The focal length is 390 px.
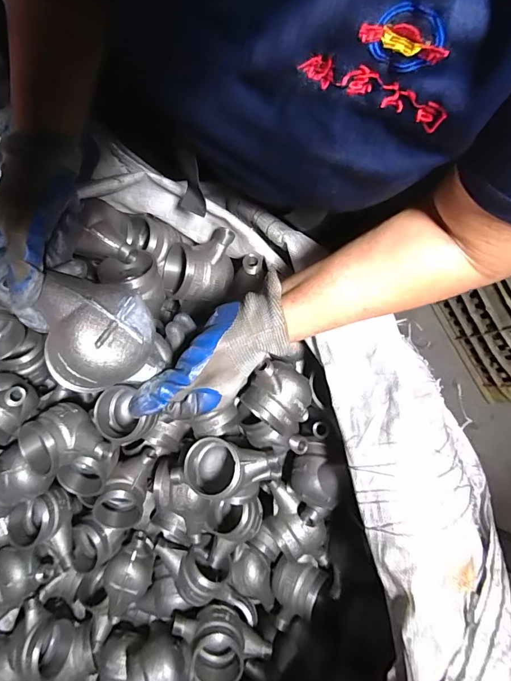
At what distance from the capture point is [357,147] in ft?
0.683

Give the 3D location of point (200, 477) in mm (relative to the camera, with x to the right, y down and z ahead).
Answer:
(-89, 195, 617)

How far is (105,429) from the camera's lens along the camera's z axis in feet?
1.871

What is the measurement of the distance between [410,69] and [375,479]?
1.374 ft

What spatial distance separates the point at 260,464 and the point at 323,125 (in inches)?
19.12

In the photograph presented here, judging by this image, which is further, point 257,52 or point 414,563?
point 414,563

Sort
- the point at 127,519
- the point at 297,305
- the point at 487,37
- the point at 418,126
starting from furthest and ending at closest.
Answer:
the point at 127,519 → the point at 297,305 → the point at 418,126 → the point at 487,37

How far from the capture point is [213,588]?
0.700 meters

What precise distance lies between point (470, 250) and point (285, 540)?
0.538 m

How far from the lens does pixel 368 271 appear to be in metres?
0.310

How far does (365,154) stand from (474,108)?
0.200ft

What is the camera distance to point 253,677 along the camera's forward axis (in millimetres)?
716

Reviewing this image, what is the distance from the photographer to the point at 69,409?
0.556 metres

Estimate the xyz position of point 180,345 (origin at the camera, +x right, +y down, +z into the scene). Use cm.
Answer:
(-7.1, 0.1, 35.6)

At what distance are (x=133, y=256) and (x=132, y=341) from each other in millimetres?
229

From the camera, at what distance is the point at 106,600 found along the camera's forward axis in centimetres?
75.9

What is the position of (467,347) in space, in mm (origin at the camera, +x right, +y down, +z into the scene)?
(536, 0, 1092)

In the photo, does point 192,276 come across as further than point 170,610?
No

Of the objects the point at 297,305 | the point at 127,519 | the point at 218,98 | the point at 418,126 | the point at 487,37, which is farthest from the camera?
the point at 127,519

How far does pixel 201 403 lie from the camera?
13.34 inches

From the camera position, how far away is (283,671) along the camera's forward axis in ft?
2.321

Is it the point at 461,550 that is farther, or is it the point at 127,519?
the point at 127,519

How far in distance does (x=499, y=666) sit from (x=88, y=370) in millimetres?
472
